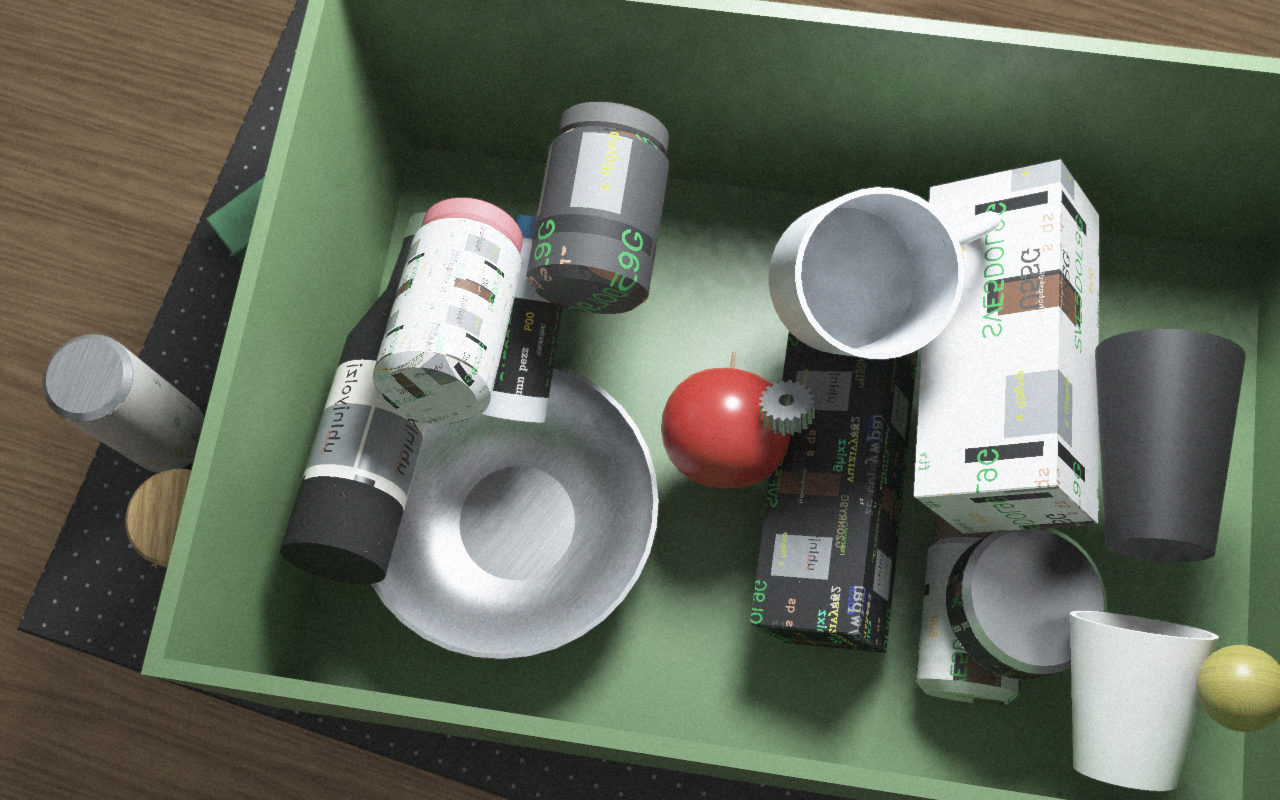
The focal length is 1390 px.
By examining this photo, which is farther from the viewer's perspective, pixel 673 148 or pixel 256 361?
pixel 673 148

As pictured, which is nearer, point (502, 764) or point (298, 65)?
point (298, 65)

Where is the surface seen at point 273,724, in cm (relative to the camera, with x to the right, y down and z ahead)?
(-39.4, 34.9, 149.8)

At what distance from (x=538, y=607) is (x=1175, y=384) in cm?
39.7

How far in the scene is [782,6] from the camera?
75.3 centimetres

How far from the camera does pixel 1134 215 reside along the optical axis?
2.985ft

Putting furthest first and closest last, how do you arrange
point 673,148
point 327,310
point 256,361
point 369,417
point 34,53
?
point 34,53 > point 673,148 > point 327,310 > point 369,417 > point 256,361

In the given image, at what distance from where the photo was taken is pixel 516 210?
962 mm

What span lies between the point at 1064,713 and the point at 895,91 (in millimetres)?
389

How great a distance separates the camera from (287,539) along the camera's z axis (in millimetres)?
766

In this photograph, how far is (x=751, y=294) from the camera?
0.94m

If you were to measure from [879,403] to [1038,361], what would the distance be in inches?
4.31

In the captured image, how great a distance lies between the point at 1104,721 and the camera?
0.72 meters

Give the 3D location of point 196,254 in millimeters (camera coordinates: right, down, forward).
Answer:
(-307, -101, 966)

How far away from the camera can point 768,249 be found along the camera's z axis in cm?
94.6

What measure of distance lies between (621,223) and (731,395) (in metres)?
0.12

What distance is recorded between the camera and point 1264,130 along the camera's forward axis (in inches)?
30.91
